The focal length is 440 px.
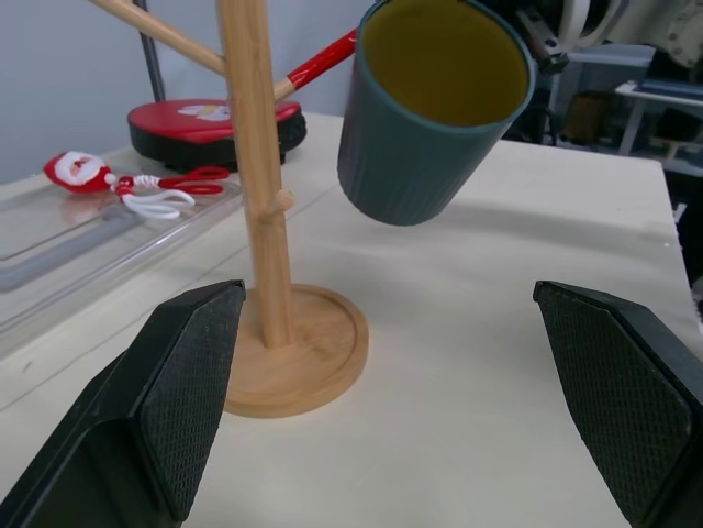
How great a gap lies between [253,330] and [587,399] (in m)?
0.258

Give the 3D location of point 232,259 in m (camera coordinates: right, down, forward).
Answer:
(-0.109, -0.006, 0.400)

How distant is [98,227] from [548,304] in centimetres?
45.9

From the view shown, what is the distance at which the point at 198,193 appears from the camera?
0.492 meters

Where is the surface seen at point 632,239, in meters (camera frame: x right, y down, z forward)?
(0.294, -0.027, 0.453)

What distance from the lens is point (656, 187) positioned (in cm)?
58.5

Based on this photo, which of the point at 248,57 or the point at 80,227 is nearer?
the point at 248,57

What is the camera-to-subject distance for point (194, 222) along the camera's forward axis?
442mm

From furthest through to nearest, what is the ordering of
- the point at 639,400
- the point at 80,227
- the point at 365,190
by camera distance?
the point at 80,227, the point at 365,190, the point at 639,400

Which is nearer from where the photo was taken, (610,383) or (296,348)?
(610,383)

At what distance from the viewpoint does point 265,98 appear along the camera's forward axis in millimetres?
214

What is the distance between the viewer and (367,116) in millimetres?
205

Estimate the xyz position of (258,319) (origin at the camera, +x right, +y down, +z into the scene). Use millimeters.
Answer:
(-68, 40, 320)

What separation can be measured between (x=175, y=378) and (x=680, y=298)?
426 mm

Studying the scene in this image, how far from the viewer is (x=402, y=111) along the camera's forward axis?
18.8 cm

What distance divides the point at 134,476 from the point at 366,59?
0.612 feet

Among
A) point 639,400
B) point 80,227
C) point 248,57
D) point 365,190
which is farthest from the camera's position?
point 80,227

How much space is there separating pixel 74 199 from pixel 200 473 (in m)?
0.533

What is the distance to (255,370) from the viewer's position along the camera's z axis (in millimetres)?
278

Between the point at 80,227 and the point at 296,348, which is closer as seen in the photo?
the point at 296,348

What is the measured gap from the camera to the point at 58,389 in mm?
276

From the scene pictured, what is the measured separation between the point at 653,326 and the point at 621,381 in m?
0.010

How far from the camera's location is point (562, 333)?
89mm
